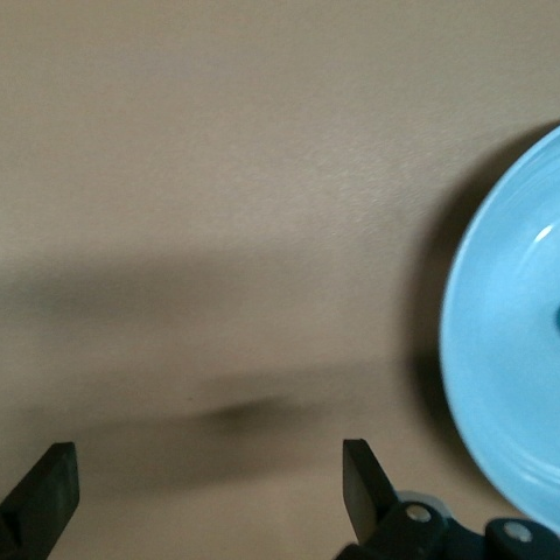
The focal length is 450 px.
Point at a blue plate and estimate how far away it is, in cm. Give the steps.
Location: (518, 350)
Edges: (525, 153), (525, 512)
Span in pixels = 512 - 153 = 359 px
Actual span ≈ 14.8 cm
Depth = focal length * actual span / span in pixels = 450 * 14.8 / 359 = 18.6 cm
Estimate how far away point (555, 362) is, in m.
0.205
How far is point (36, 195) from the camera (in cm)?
19.9
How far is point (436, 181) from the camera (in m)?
0.201
